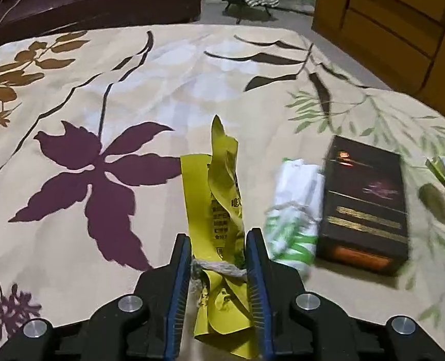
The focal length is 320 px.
The camera sees the yellow wrapper @ (218, 189) at a depth of 11.7 cm.
The depth of the surface at (427, 97) is 127.3 cm.
The camera's distance to the surface at (154, 5) is greater than its distance to the surface at (234, 207) by 155.4 cm.
